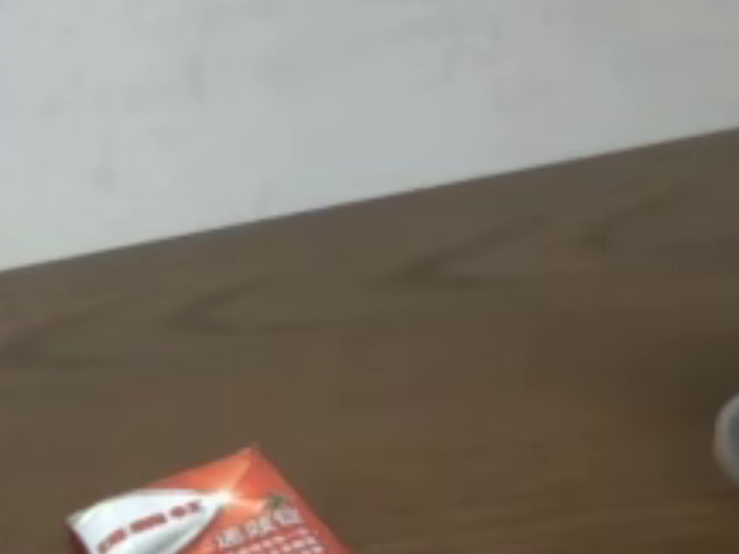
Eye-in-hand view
I need to know: is point <607, 97> nearer the camera than point <35, 391> is? Yes or no?
No
How far away from the viewer does point <408, 518> sit?
38.8 centimeters
How far does point <408, 518> sit from point <56, 107>?
30.5 centimeters
Estimate depth: point <56, 107>.
56.9 centimeters
Could you estimate how far point <607, 384> is from the camera?
45.7 centimeters
